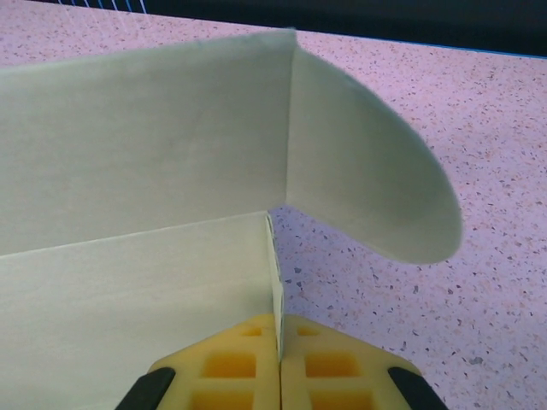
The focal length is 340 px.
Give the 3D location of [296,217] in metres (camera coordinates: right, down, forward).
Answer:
(0.015, 0.006, 0.229)

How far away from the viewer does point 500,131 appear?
26.5 cm

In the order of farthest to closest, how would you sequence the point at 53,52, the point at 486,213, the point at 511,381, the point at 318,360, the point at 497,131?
the point at 53,52, the point at 497,131, the point at 486,213, the point at 511,381, the point at 318,360

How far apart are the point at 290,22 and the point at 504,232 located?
0.967ft

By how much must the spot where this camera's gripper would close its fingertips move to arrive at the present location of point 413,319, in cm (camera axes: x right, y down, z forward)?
(7.9, 3.0, 9.9)

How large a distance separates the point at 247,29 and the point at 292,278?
0.894 feet

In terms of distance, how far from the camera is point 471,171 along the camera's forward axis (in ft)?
0.806

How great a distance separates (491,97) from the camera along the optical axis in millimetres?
285

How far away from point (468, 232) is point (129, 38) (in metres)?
0.360

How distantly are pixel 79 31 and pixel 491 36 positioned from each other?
0.426 metres

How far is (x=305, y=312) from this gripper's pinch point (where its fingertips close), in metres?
0.108

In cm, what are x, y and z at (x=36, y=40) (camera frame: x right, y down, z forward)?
(-24.8, -17.5, 34.5)

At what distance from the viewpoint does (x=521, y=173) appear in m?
0.244

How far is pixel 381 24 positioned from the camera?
0.347 metres

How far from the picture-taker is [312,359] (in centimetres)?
7.0

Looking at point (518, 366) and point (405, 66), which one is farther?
point (405, 66)

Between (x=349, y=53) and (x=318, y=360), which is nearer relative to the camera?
(x=318, y=360)

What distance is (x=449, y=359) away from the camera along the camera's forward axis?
0.181 metres

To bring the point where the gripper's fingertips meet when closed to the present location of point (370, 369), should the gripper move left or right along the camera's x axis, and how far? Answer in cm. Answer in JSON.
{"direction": "right", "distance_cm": 1.7}

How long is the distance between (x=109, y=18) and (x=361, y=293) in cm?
38.6

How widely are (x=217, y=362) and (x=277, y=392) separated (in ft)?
0.063

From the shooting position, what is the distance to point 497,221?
0.734 feet

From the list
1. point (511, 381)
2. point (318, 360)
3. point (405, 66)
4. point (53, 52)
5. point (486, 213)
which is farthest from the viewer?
point (53, 52)

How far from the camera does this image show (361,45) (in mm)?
327

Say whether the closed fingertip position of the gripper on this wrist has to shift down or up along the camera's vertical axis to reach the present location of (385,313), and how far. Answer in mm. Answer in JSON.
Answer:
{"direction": "down", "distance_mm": 27}

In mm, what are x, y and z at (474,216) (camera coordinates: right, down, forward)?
(136, 6, 226)

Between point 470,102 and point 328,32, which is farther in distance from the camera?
point 328,32
